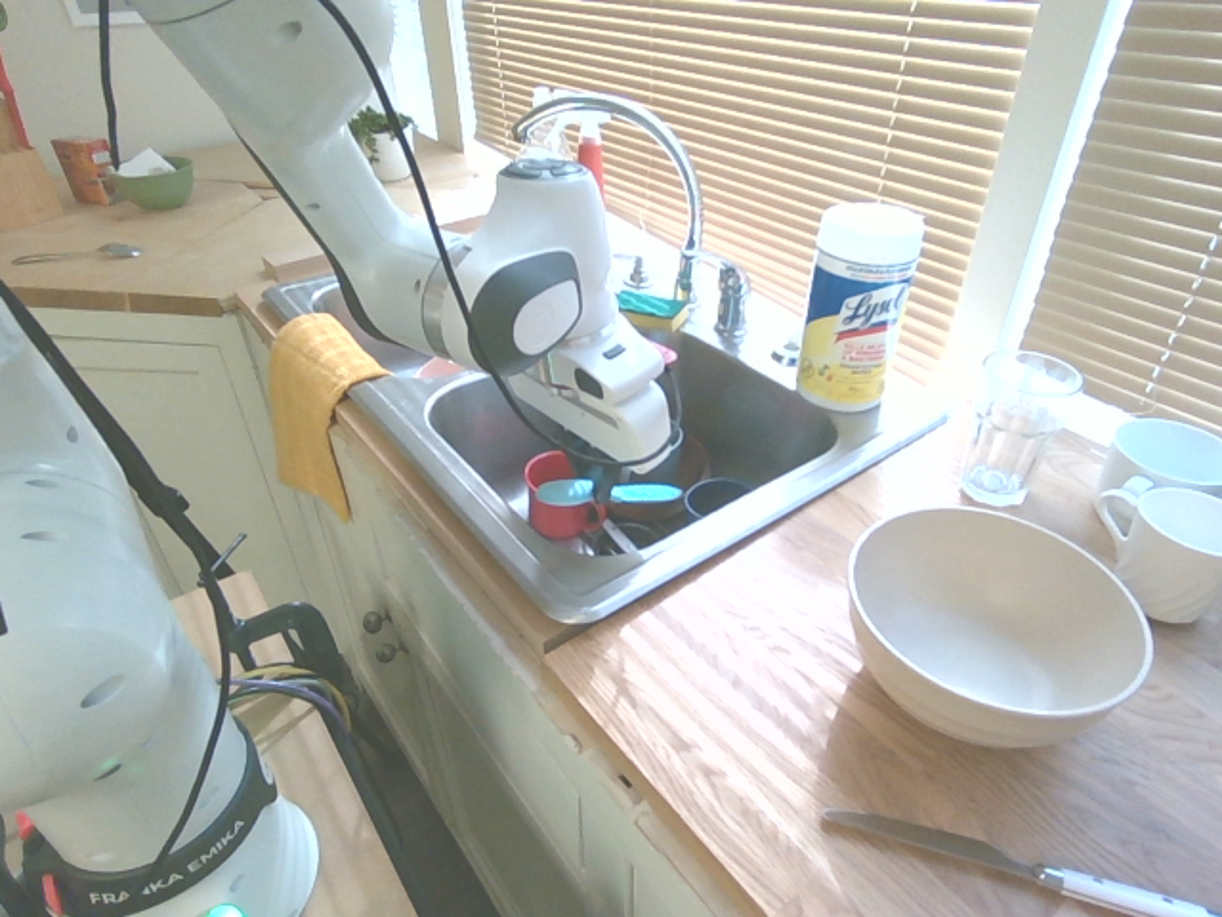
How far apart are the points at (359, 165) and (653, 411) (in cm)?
29.1
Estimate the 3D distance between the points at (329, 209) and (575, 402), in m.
0.268
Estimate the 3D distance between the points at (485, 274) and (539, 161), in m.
0.123
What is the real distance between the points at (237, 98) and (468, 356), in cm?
21.0
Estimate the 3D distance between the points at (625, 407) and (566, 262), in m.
0.134
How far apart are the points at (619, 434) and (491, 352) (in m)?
0.166
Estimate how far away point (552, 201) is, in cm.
54.3
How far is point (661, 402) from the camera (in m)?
0.640
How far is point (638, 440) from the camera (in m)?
0.634
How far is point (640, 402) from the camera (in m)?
0.629
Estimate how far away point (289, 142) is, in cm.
41.4
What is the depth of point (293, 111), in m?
0.375
